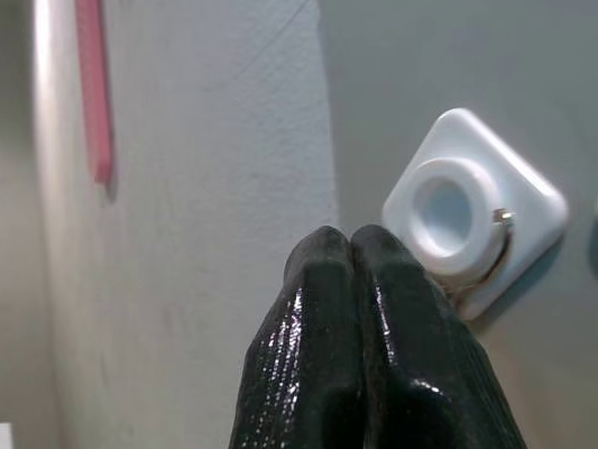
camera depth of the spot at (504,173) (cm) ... 9.3
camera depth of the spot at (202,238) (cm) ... 27.4
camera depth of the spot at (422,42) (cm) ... 11.1
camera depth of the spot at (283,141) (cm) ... 18.1
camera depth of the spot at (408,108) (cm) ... 11.8
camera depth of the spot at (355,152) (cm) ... 14.0
